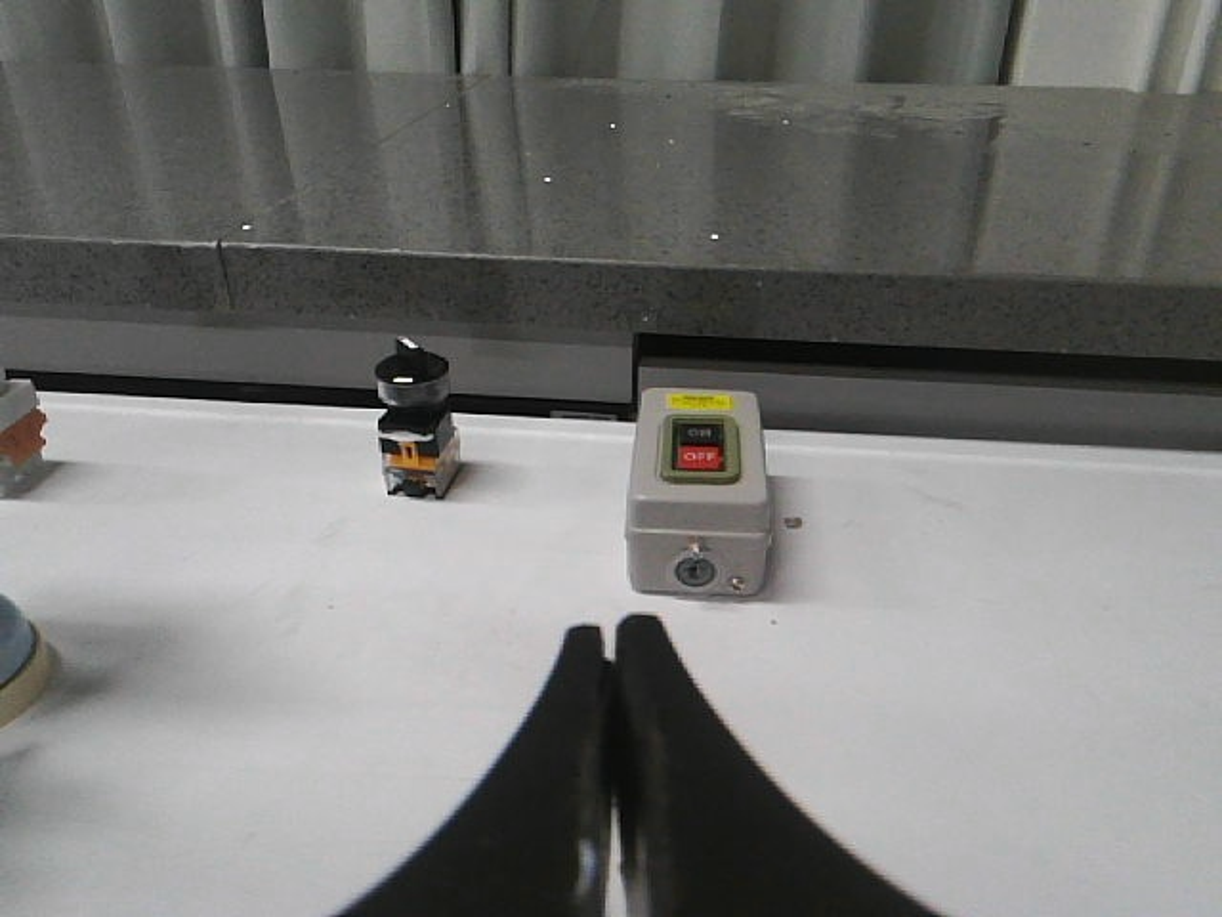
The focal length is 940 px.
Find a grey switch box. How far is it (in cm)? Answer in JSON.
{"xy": [697, 530], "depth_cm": 37.5}
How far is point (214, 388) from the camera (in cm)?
56.1
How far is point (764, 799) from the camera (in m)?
0.07
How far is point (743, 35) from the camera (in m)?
1.04
